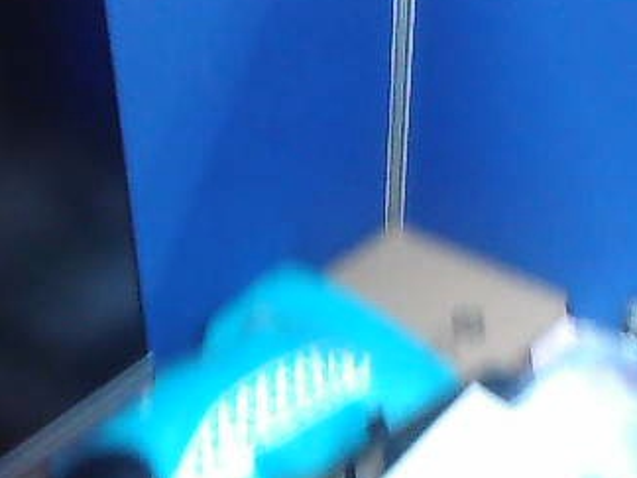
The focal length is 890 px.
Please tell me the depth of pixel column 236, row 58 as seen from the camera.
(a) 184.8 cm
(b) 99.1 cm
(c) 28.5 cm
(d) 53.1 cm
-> d
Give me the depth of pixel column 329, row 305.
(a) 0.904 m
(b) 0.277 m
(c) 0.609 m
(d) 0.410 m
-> c
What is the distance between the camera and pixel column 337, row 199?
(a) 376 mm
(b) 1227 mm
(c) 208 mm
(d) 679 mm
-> d
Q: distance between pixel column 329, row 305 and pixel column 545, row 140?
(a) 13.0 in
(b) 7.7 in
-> b
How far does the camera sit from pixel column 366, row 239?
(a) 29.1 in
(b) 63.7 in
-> a
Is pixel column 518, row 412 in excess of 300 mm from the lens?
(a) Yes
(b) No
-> a
